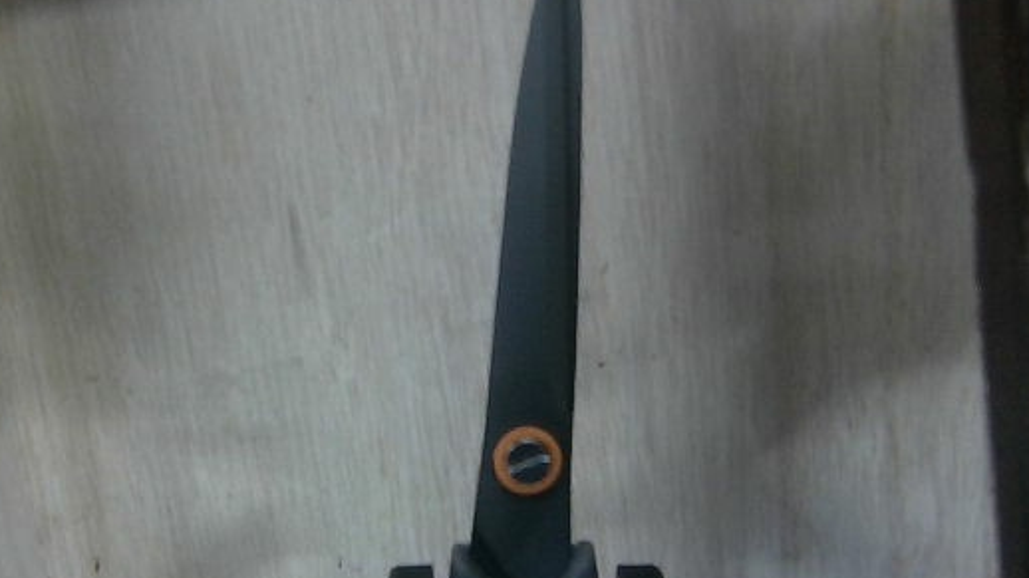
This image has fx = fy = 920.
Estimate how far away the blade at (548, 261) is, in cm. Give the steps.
Physical size ≈ 1.2 cm
Edge pixels: (502, 260), (577, 263)
Apparent size = √((577 − 502)² + (263 − 260)²) = 75 px
Depth = focal length × physical size ÷ apparent size = 920 × 1.2 ÷ 75 = 14.7 cm
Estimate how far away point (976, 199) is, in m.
0.181
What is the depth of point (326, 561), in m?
0.196
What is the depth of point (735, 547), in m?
0.193
